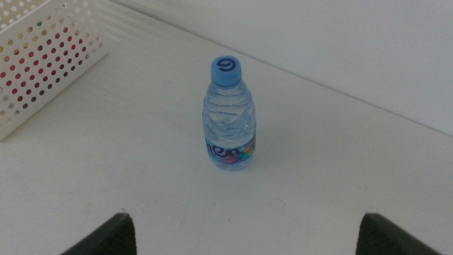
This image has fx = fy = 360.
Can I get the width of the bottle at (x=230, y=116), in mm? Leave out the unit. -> 60
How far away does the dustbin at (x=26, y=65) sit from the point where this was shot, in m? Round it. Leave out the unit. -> 0.49
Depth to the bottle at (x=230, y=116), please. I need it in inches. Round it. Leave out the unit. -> 16
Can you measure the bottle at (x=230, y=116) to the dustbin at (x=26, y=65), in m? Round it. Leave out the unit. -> 0.30
